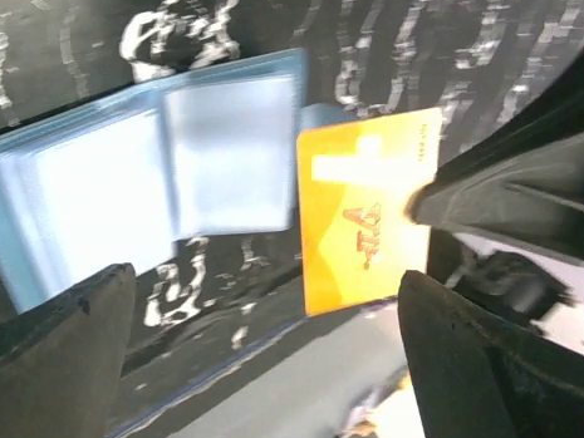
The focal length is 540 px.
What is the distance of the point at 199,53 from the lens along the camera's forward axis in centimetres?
24.0

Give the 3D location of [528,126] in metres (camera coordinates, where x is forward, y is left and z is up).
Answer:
(0.212, -0.091, 0.036)

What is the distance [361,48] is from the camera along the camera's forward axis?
31.9cm

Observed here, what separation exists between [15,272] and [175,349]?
0.169m

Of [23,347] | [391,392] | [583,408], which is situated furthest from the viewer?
[391,392]

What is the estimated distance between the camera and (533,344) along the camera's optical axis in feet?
0.300

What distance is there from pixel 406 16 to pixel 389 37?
0.016 metres

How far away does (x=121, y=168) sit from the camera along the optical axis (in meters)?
0.229

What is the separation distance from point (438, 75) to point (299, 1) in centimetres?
17.8

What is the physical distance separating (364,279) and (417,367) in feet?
0.292

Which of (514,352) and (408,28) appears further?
(408,28)

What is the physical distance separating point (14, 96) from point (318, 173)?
0.114 m

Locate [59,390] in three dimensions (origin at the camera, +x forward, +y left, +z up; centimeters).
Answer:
(9.6, 4.2, -3.1)

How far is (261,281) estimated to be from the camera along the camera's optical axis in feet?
1.353

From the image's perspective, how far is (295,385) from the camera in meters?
0.605

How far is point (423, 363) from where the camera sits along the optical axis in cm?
12.4

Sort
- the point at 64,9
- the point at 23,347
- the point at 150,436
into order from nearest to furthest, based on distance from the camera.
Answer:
1. the point at 23,347
2. the point at 64,9
3. the point at 150,436

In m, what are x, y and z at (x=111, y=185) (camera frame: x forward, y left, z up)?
(0.231, 0.078, 0.015)

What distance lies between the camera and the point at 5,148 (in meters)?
0.196

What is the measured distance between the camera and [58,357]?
0.095 metres

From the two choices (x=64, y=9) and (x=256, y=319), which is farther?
(x=256, y=319)

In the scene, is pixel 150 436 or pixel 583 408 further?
pixel 150 436

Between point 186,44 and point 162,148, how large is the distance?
47 mm
